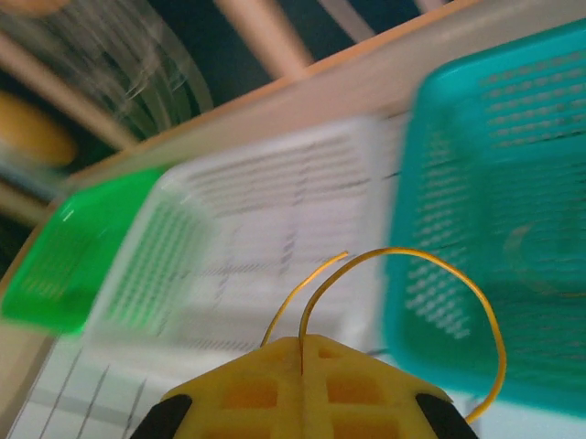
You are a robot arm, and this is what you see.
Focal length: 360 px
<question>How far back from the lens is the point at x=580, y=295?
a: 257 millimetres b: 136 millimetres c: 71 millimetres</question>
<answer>a: 257 millimetres</answer>
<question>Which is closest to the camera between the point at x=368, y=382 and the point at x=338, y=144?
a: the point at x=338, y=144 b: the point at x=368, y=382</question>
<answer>b: the point at x=368, y=382</answer>
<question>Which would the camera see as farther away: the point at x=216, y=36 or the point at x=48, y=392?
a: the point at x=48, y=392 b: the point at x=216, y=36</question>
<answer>a: the point at x=48, y=392</answer>
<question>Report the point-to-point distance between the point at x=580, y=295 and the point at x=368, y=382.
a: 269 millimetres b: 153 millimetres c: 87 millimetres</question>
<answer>a: 269 millimetres</answer>
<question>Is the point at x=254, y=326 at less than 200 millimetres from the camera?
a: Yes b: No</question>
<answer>b: No</answer>
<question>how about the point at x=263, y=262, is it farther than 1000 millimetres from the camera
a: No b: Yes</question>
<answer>a: No</answer>
